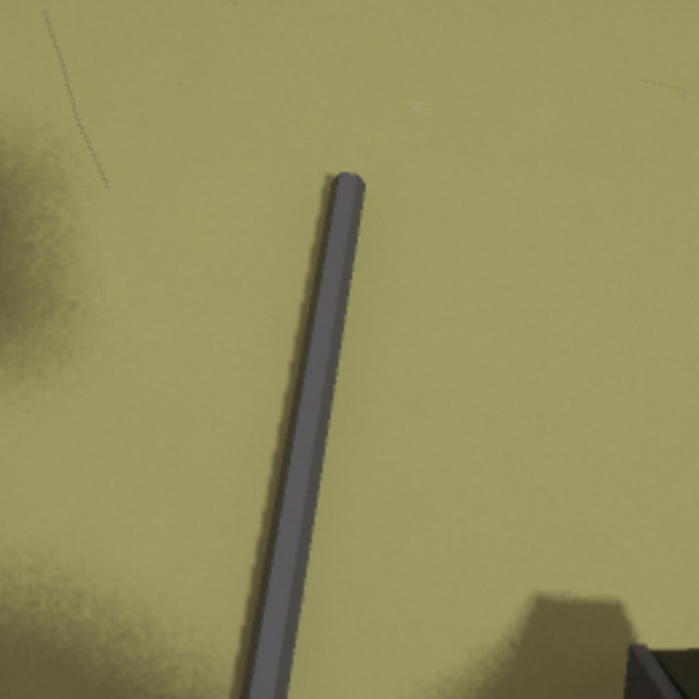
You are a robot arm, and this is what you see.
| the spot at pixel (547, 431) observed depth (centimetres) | 11.6 |
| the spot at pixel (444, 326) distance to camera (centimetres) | 12.2 |
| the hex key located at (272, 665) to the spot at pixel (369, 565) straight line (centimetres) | 1.5 |
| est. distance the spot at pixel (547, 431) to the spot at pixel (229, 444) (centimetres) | 3.5 |
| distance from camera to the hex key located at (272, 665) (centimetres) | 10.1 |
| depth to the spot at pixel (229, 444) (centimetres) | 11.5 |
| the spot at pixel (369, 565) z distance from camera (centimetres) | 10.9 |
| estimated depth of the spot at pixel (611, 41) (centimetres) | 14.3 |
